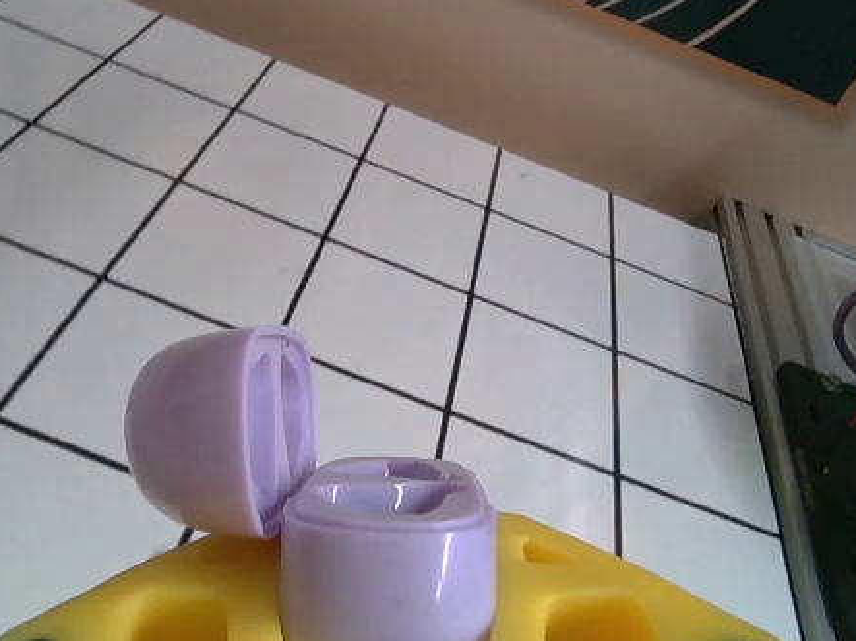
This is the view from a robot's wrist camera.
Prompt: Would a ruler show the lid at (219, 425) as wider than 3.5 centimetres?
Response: no

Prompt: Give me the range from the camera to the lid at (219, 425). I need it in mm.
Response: Roughly 69 millimetres from the viewpoint.

